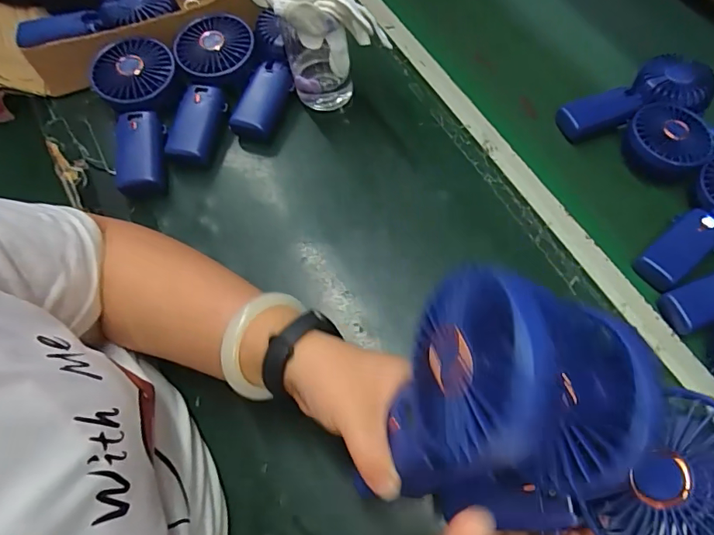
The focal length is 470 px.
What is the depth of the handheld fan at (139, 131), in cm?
49.7
